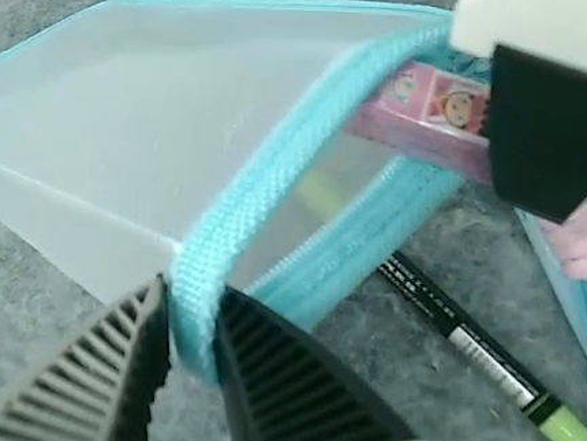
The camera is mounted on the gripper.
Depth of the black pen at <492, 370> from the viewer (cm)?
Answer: 19.9
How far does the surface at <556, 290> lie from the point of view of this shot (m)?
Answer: 0.215
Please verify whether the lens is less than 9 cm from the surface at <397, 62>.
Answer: No
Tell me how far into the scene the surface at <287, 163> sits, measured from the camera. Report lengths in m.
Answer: 0.128
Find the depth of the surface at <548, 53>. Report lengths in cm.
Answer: 8.9
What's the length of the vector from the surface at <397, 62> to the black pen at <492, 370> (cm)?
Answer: 10.7
